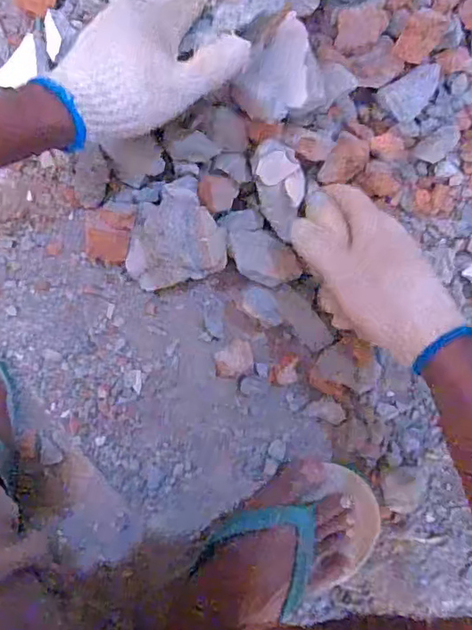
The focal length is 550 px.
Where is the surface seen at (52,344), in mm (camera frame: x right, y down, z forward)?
(-183, 28, 537)

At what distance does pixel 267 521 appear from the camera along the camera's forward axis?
22.48 inches

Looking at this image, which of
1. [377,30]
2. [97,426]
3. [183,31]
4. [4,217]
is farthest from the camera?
[97,426]

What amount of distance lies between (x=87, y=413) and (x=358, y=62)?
16.47 inches

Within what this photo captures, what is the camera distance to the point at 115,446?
565 mm

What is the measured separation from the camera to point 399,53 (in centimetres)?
46.1

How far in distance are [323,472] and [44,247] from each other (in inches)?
13.75

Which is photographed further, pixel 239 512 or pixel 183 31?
pixel 239 512

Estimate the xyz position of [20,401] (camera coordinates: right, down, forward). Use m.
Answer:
(-0.215, 0.085, 0.540)

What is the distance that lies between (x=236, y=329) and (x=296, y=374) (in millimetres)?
75

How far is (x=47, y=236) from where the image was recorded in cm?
51.5

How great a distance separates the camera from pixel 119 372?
1.795 feet

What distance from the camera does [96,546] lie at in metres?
0.577

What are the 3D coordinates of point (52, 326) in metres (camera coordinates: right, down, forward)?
(-0.183, 0.011, 0.533)

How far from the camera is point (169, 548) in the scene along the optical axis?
58.3 centimetres

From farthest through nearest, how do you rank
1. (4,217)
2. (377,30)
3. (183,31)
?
(4,217) → (377,30) → (183,31)

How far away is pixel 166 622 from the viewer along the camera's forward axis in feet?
1.868

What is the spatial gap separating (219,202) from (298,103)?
113mm

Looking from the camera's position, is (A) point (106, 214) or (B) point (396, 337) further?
(A) point (106, 214)

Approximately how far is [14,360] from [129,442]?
14.2 centimetres

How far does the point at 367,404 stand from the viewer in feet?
1.874

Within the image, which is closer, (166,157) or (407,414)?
(166,157)

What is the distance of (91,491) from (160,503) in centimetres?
7.1
